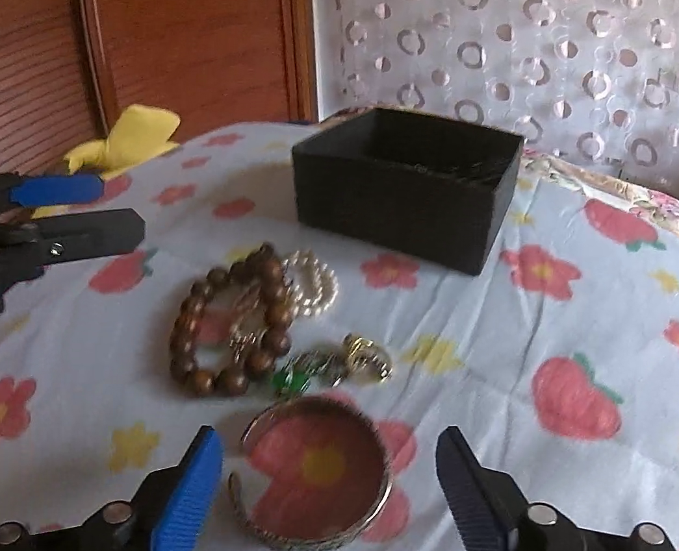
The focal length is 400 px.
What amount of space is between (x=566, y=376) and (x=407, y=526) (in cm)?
10.6

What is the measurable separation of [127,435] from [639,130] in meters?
2.177

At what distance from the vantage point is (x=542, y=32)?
4.844 ft

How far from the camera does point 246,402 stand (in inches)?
6.31

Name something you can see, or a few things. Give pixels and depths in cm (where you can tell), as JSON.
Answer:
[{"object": "pearl strand", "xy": [315, 281]}, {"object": "flowered bedspread", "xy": [623, 311], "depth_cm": 19.9}, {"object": "wooden bead bracelet", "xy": [227, 331]}, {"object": "metal bangle", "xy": [315, 480]}, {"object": "gold trinket", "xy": [368, 361], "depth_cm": 17.5}]

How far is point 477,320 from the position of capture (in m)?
0.196

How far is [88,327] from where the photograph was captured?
20.2 cm

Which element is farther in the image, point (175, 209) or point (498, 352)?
point (175, 209)

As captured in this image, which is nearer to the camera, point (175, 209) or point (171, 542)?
point (171, 542)

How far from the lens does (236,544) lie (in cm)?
11.0

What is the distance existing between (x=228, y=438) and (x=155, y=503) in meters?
0.080

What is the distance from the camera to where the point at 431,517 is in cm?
11.7

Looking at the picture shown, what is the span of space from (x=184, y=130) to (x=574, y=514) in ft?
3.697

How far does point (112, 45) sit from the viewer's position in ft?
2.284

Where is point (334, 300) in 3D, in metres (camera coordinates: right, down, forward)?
(-0.003, 0.013, 0.211)

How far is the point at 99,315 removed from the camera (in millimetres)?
210

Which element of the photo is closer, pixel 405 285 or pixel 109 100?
pixel 405 285

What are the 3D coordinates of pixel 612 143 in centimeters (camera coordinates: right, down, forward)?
(133.8, -70.8, 157.4)
